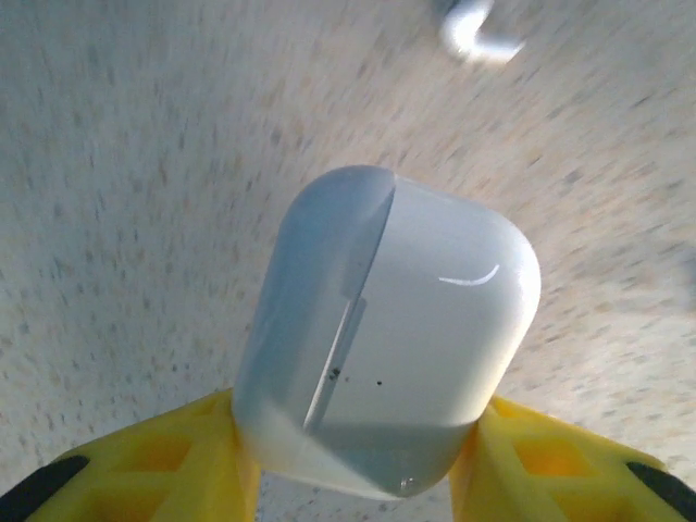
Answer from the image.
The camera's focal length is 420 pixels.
Q: the spot at (687, 197) vs the spot at (269, 336), which is further away
A: The spot at (687, 197).
Q: Find the distance between the small white rounded charging case seen at (386, 326) and the camera. Spell it out.
A: Sixty-five millimetres.
Q: Please compare the spot at (656, 493) and the spot at (145, 52) and say which is nearer to the camera.
A: The spot at (656, 493).
